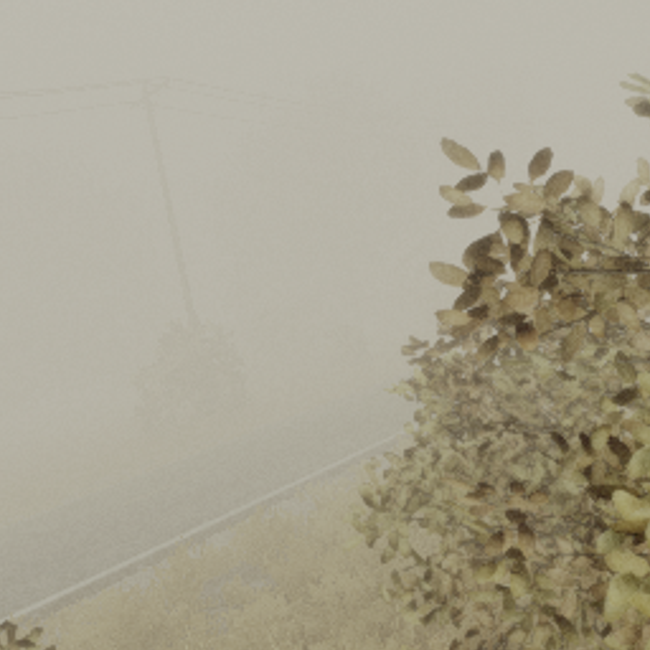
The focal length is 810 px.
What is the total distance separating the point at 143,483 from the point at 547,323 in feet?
56.1

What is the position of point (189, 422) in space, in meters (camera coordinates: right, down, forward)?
(-3.95, 2.74, 28.17)

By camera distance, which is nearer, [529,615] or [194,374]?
[529,615]

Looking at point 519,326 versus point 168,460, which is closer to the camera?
point 519,326

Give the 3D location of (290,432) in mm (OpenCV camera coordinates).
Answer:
(-616, 2322, 20533)

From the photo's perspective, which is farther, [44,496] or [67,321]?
[67,321]

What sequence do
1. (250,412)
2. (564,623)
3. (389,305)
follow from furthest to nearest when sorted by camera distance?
1. (389,305)
2. (250,412)
3. (564,623)

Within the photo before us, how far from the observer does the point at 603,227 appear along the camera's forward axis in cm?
302

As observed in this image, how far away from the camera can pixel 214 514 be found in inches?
575

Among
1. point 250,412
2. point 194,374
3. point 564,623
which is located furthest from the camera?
point 194,374

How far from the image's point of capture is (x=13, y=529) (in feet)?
60.7

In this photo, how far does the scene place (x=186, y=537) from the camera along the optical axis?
45.3 ft

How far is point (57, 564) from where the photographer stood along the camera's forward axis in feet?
46.2
